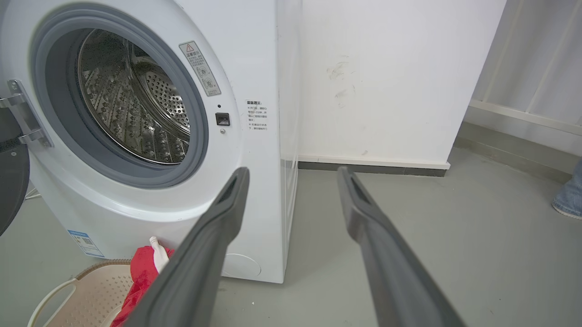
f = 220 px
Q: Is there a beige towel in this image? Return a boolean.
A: false
